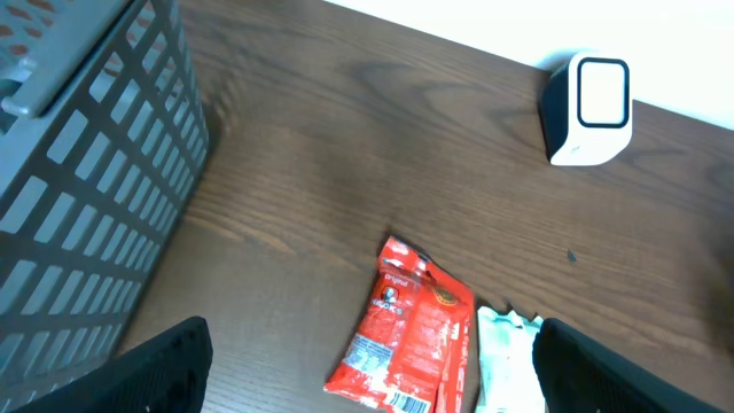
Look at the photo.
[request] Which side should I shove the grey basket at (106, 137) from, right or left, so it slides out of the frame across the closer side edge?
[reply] Right.
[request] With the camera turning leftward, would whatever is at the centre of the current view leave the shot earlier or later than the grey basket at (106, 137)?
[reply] Earlier.
